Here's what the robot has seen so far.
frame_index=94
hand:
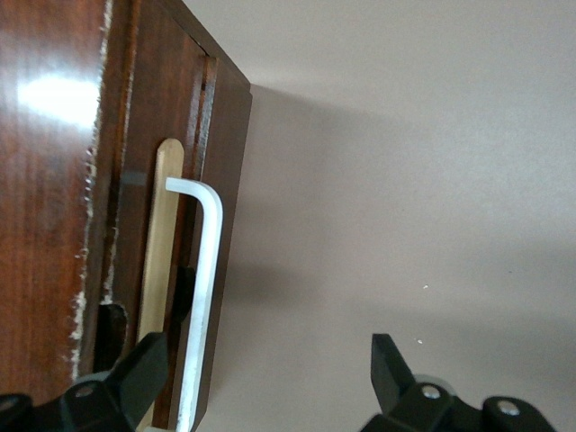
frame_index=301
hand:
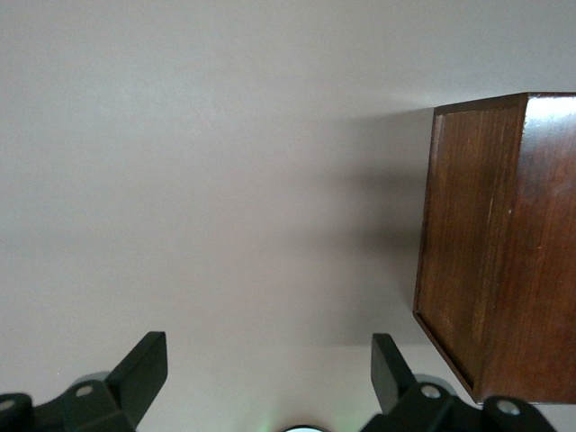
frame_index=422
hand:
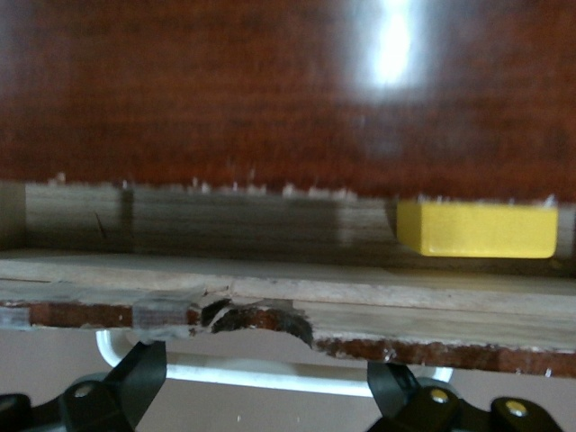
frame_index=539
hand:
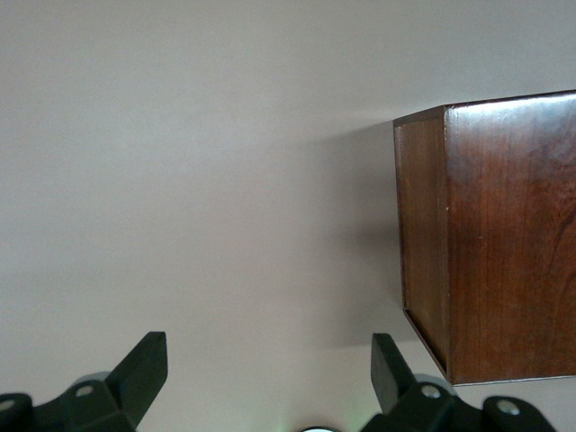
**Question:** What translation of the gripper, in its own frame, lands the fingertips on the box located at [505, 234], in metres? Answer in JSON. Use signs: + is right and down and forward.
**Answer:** {"right_m": 0.257, "down_m": -0.025, "forward_m": 0.238}

